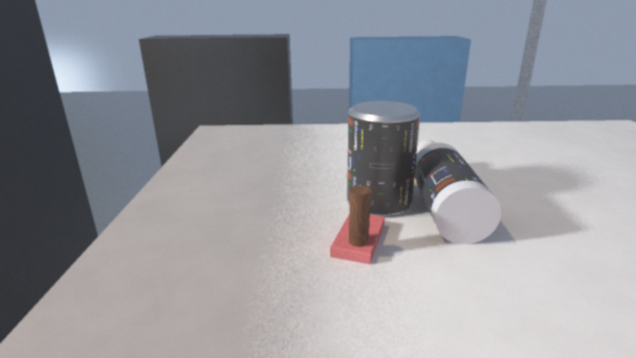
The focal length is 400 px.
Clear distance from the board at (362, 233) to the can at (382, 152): 13 millimeters
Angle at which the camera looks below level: 24°
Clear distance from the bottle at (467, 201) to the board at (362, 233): 44 millimeters
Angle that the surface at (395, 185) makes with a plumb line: 0°
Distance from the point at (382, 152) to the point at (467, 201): 92 millimeters
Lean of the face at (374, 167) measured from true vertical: 0°
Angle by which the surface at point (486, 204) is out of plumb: 0°
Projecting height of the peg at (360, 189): 52 millimeters
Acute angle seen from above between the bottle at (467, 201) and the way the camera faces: 2°
